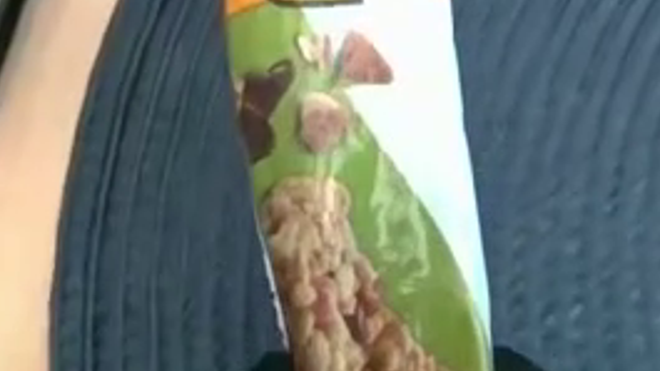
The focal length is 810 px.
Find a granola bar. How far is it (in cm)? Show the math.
Pixel: (357, 220)
Edge pixels: (263, 242), (479, 221)
Span in the image = √((479 - 263)² + (242 - 221)²) = 217 px
Physical span ≈ 2.5 cm
Depth = focal length × physical span / span in the image = 810 × 2.5 / 217 = 9.3 cm
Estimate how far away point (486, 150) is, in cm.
14.0
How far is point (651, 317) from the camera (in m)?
0.135
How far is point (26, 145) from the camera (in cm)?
14.4
